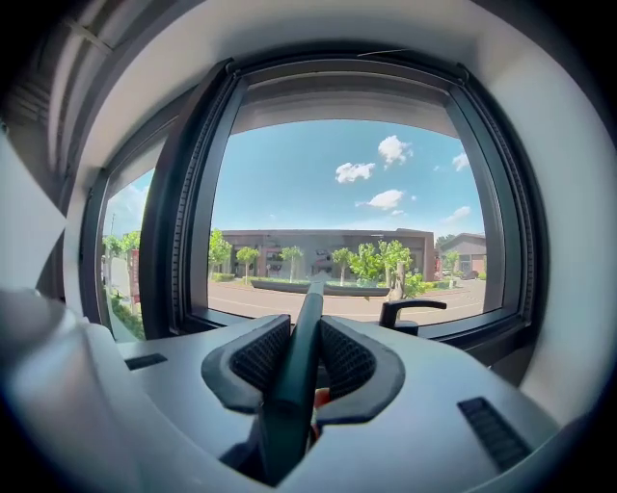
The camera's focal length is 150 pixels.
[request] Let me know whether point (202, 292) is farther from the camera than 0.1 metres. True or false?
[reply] true
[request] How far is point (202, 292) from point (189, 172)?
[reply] It's about 0.271 metres.
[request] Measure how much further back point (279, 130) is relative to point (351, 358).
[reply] Close to 0.305 metres.
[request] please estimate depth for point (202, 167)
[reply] It's roughly 0.274 metres from the lens.
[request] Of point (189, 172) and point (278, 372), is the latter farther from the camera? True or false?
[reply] false
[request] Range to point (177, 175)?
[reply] That's 0.243 metres.
